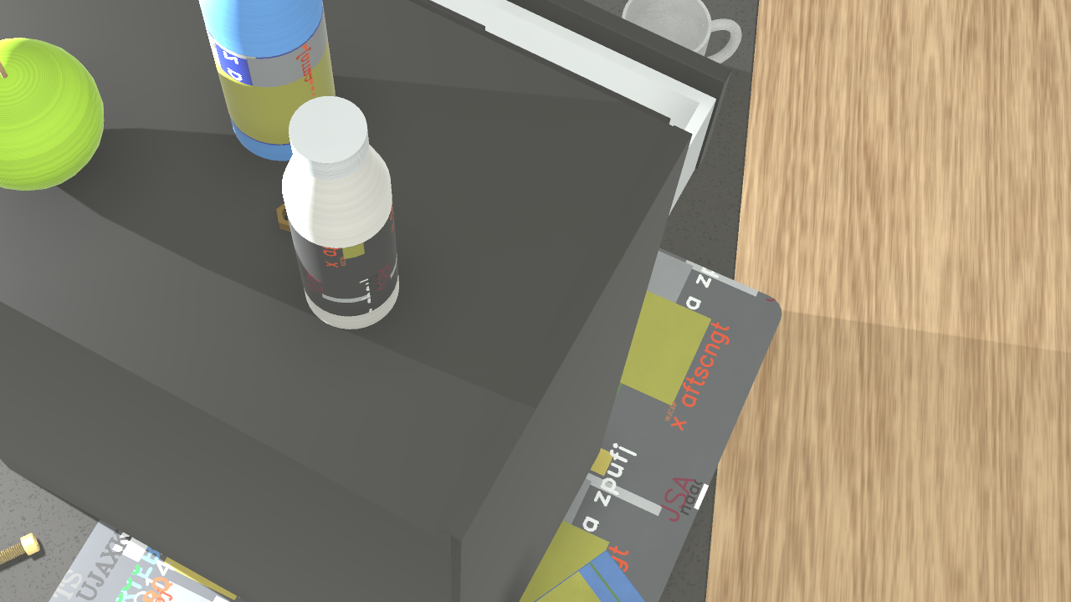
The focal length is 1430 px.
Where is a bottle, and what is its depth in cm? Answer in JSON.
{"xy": [340, 215], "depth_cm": 57.2}
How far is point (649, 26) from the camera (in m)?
1.314
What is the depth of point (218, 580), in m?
1.097
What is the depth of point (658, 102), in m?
0.939
